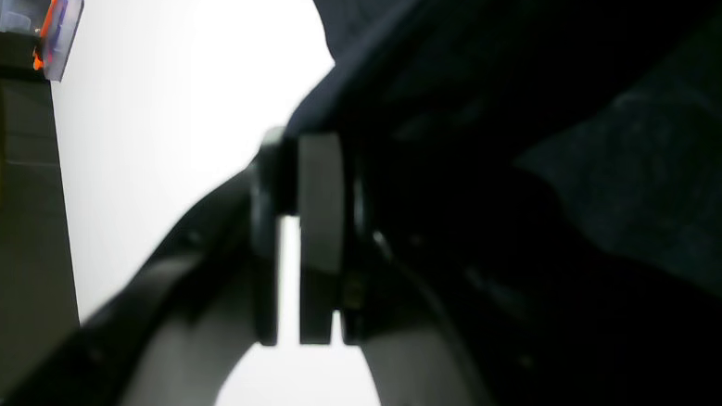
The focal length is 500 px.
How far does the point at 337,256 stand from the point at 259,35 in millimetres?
173

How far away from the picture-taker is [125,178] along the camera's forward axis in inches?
15.82

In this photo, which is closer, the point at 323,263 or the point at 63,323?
the point at 323,263

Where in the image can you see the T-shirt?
[542, 7]

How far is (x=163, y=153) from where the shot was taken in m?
0.340

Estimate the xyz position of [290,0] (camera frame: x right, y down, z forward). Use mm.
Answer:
(-30, -86, 213)

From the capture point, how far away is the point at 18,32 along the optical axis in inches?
23.34

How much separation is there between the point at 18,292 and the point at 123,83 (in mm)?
1838

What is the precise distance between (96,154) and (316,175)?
44.9 centimetres

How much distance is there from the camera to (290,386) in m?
0.224

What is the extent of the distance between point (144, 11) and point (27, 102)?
2.229 metres

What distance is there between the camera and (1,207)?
186.9 cm

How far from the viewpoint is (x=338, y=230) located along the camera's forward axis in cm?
9.3

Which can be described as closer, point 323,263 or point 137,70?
point 323,263

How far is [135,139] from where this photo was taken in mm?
384

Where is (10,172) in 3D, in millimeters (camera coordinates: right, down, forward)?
(-1450, -125, 1942)

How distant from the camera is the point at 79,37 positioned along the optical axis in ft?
1.691

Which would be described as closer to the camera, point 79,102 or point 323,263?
point 323,263
